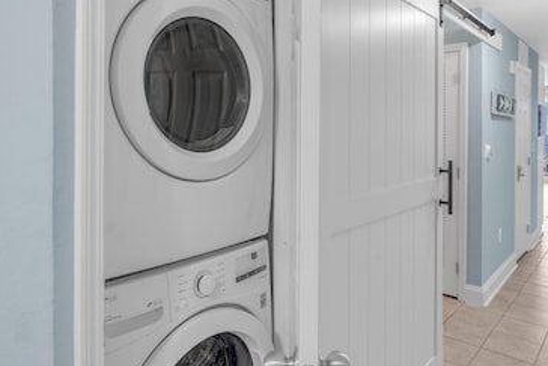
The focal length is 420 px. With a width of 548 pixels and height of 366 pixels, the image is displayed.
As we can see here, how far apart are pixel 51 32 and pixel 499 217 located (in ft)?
12.4

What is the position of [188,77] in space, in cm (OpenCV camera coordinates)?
(-24, -30, 115)

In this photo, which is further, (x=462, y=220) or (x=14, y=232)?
(x=462, y=220)

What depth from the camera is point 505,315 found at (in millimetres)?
3133

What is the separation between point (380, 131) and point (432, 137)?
23.9 inches

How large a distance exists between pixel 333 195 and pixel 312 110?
81 centimetres

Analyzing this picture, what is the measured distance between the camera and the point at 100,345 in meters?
0.90

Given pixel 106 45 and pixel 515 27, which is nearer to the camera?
pixel 106 45

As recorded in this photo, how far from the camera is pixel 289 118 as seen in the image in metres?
1.30

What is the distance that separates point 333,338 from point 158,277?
760 mm

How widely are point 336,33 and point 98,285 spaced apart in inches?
43.1

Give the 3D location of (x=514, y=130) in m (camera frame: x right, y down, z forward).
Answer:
(2.34, -0.53, 3.97)

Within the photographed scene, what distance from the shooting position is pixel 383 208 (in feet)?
5.83

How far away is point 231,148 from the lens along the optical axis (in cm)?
119

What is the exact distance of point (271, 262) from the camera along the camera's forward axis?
144cm

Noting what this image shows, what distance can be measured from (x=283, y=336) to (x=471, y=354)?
1.84m

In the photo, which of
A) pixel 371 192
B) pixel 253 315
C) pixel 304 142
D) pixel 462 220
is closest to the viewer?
pixel 304 142

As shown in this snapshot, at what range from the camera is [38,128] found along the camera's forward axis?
31.5 inches

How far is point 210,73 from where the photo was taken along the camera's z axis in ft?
3.91

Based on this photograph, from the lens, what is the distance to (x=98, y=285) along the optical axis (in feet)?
2.89

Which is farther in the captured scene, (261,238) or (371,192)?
(371,192)

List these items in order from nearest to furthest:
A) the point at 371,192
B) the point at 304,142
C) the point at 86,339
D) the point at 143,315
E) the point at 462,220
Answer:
the point at 304,142, the point at 86,339, the point at 143,315, the point at 371,192, the point at 462,220

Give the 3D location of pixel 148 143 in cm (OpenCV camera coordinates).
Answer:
(-30, -10, 99)
